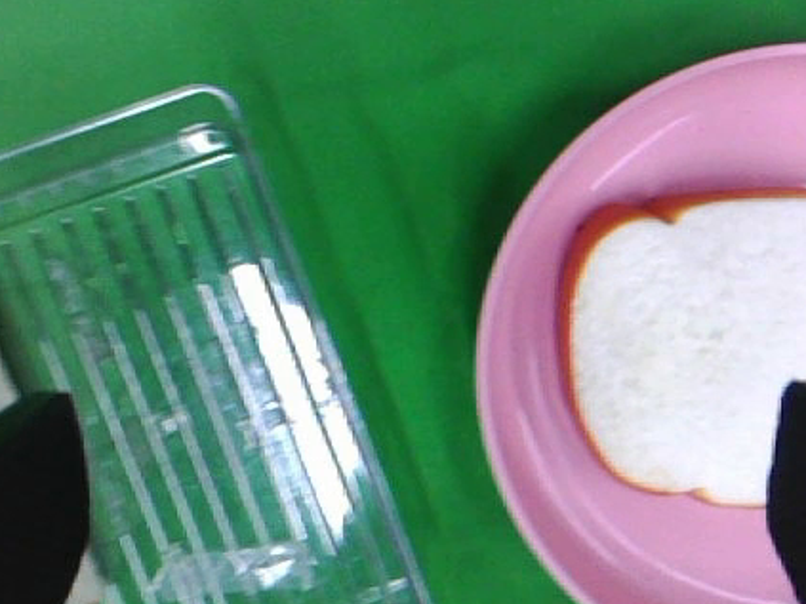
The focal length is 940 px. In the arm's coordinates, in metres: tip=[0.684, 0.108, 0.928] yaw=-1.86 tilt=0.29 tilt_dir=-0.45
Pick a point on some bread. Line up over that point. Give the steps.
Bread: at (707, 300)
Going straight down, the gripper lands at: (387, 250)
Offset right in the picture ≈ 0.102 m
Offset up in the picture ≈ -0.011 m
Picture right, in the arm's axes = (cos(yaw), sin(yaw)) = (cos(-1.86), sin(-1.86)) = (-0.285, -0.958)
Picture up, in the arm's axes = (-sin(yaw), cos(yaw)) = (0.958, -0.285)
Move = offset right * picture right + offset up * picture up = 0.102 * (-0.285, -0.958) + (-0.011) * (0.958, -0.285) = (-0.040, -0.095) m
Target = tip + move = (0.684, 0.108) + (-0.040, -0.095) = (0.644, 0.013) m
Length of the move = sqrt((-0.040)^2 + (-0.095)^2) = 0.103 m
Lined up before the move (within 0.02 m)? 0.103 >= 0.02, so no
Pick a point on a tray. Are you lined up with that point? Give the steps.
Tray: at (119, 242)
Going straight down, the gripper lands at: (387, 250)
Offset right in the picture ≈ -0.090 m
Offset up in the picture ≈ 0.001 m
Picture right, in the arm's axes = (cos(yaw), sin(yaw)) = (cos(-1.86), sin(-1.86)) = (-0.285, -0.958)
Picture up, in the arm's axes = (-sin(yaw), cos(yaw)) = (0.958, -0.285)
Move = offset right * picture right + offset up * picture up = -0.090 * (-0.285, -0.958) + 0.001 * (0.958, -0.285) = (0.027, 0.086) m
Target = tip + move = (0.684, 0.108) + (0.027, 0.086) = (0.711, 0.194) m
Length of the move = sqrt(0.027^2 + 0.086^2) = 0.090 m
Lined up (within 0.02 m)? 0.090 >= 0.02, so no
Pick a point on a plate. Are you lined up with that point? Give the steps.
Plate: at (683, 572)
Going straight down, the gripper lands at: (387, 250)
Offset right in the picture ≈ 0.102 m
Offset up in the picture ≈ -0.106 m
Picture right, in the arm's axes = (cos(yaw), sin(yaw)) = (cos(-1.86), sin(-1.86)) = (-0.285, -0.958)
Picture up, in the arm's axes = (-sin(yaw), cos(yaw)) = (0.958, -0.285)
Move = offset right * picture right + offset up * picture up = 0.102 * (-0.285, -0.958) + (-0.106) * (0.958, -0.285) = (-0.131, -0.068) m
Target = tip + move = (0.684, 0.108) + (-0.131, -0.068) = (0.553, 0.040) m
Length of the move = sqrt((-0.131)^2 + (-0.068)^2) = 0.148 m
Lined up (within 0.02 m)? 0.148 >= 0.02, so no
